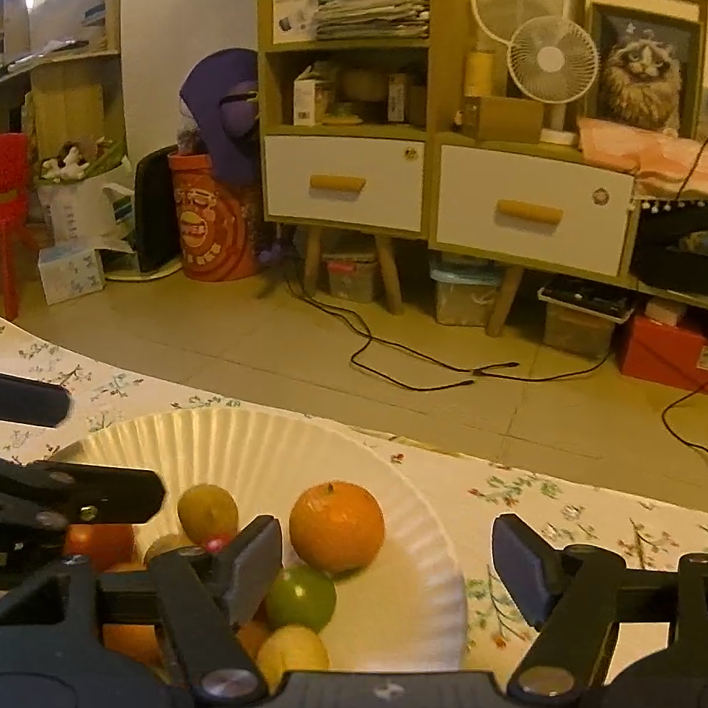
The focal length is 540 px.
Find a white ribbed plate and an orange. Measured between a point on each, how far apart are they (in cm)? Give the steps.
White ribbed plate: at (400, 615), depth ~ 18.1 cm
Orange: at (337, 530), depth ~ 19.0 cm
Offset across the image ~ 3.7 cm
Depth offset = 19.0 - 18.1 = 0.9 cm
Total distance = sqrt(offset across the image**2 + depth offset**2) = sqrt(3.7**2 + 0.9**2) = 3.8 cm
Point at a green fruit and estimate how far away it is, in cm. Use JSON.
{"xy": [301, 595], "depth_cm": 18.1}
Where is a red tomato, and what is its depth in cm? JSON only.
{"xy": [108, 543], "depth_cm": 18.6}
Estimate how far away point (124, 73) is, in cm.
133.9
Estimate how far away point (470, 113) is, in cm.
87.4
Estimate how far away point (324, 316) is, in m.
1.16
